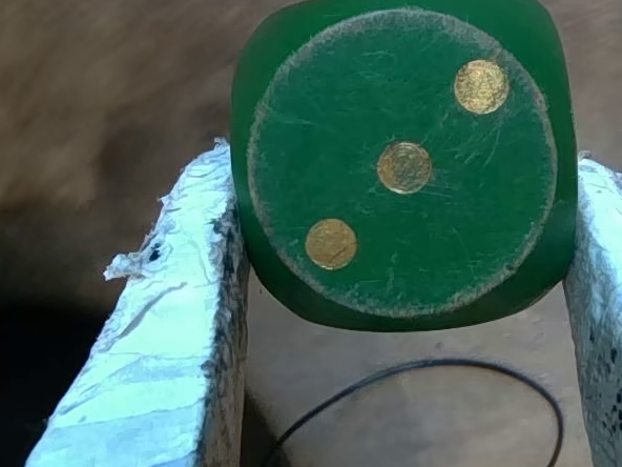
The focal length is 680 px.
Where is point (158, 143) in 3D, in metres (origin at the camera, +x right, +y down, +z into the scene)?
(-0.110, -0.065, 0.496)

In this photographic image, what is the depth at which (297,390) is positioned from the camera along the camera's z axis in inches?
26.74

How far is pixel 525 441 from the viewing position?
0.745m

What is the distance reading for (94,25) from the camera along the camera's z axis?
0.443 m

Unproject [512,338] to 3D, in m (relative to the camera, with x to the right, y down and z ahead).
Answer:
(0.186, 0.097, 0.622)

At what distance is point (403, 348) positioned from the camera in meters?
0.626

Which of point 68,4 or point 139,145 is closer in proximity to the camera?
point 68,4

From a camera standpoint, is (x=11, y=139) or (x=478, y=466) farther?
(x=478, y=466)

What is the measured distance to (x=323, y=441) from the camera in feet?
2.437

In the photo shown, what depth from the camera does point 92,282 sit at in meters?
0.577

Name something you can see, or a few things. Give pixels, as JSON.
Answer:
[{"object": "dark green die", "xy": [402, 156]}]

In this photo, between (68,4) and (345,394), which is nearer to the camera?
(68,4)

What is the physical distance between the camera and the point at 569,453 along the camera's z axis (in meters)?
0.755

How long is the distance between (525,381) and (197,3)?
1.557 feet

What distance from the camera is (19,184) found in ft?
1.703

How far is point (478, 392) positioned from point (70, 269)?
1.330ft

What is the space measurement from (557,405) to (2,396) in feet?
1.733

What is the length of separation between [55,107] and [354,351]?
333 mm
